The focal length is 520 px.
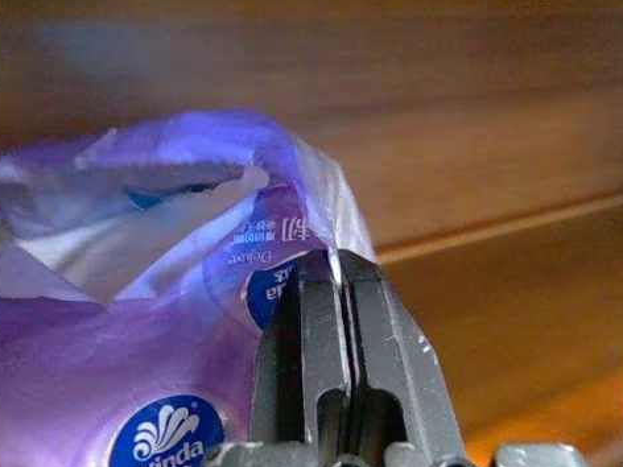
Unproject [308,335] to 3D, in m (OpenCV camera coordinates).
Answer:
(-0.001, 0.016, 0.080)

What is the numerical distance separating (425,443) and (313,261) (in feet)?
0.144

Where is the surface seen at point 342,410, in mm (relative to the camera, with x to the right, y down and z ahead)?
(4, 25, 74)

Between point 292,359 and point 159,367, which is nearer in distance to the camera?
point 292,359

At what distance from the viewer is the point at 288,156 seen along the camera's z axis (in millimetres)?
138

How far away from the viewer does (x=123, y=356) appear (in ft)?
0.368

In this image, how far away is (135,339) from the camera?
0.376ft

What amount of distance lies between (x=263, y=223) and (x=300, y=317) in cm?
4.3

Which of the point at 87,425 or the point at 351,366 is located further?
the point at 87,425

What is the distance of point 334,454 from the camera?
0.076 m

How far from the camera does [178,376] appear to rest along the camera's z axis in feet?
0.357

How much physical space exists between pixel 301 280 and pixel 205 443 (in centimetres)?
4.4

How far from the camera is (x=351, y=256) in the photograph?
10.8 centimetres

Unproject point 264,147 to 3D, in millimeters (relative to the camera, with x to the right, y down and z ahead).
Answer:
(-13, -24, 143)

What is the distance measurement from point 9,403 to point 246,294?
0.055m

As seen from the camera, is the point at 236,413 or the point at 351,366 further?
the point at 236,413

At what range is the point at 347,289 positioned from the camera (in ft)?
0.299

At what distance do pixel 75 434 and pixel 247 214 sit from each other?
6.0cm

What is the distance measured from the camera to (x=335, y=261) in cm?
10.4

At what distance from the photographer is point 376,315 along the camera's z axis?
0.084m
